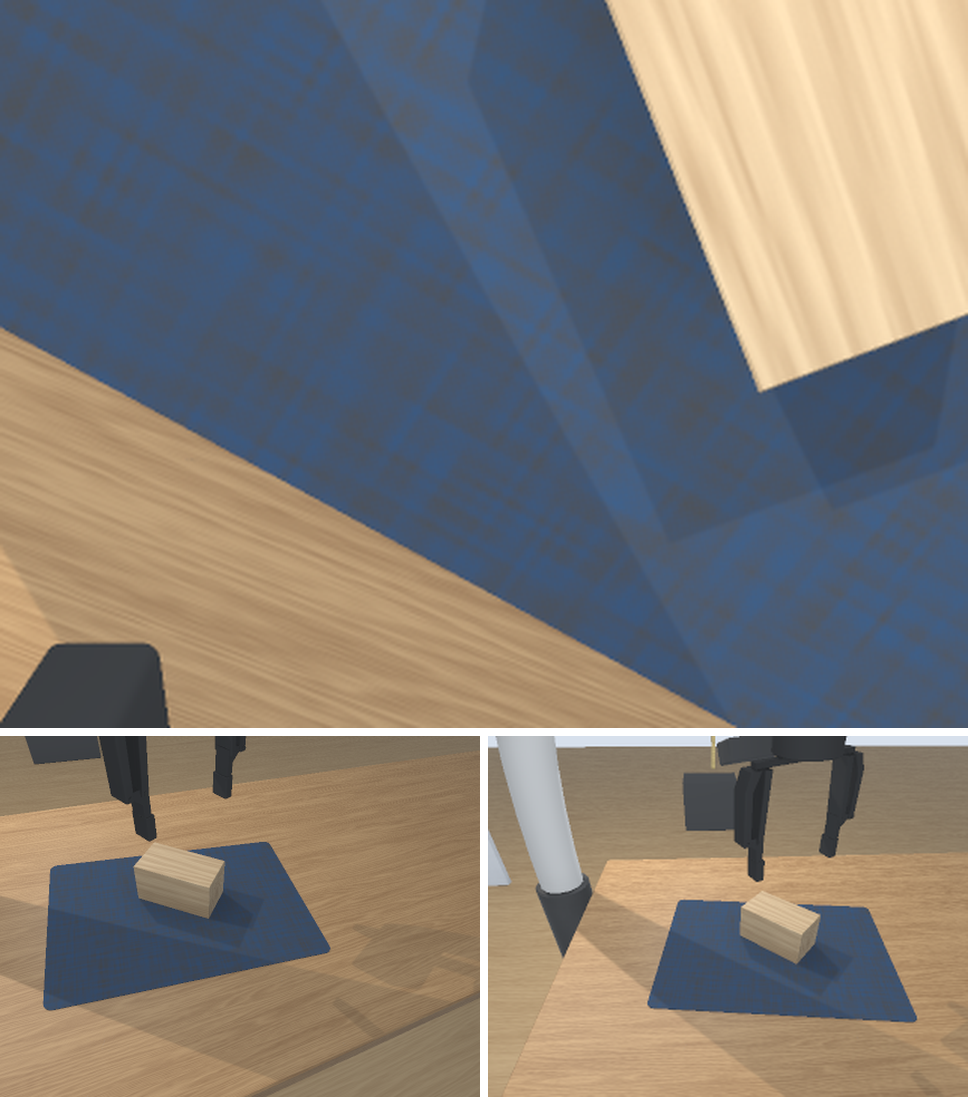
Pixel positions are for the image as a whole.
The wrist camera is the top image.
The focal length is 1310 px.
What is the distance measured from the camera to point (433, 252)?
0.875 ft

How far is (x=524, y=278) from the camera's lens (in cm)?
26.8

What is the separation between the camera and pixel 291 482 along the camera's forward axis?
0.946 feet

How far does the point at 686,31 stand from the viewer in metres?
0.193

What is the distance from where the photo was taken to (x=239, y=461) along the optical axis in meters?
0.288

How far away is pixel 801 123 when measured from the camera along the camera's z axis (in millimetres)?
197

